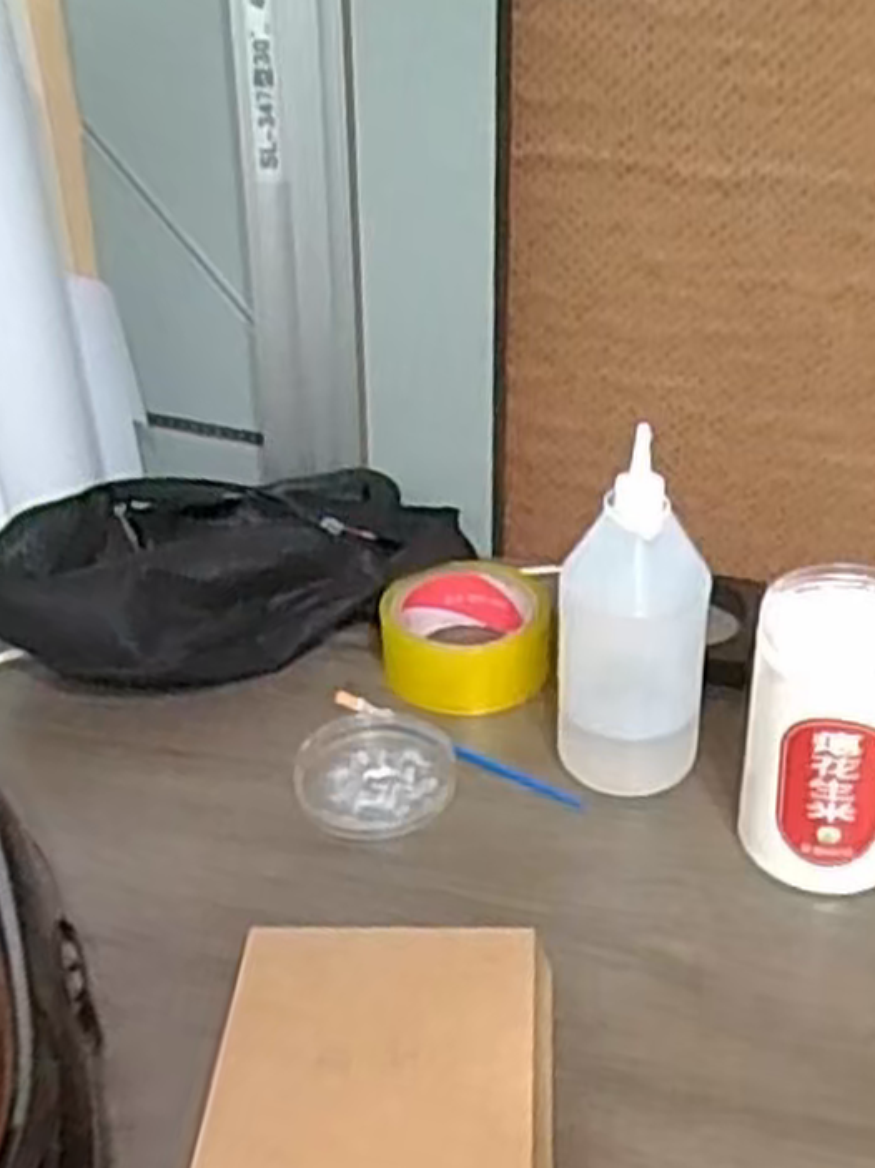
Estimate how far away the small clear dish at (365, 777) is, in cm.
71.0
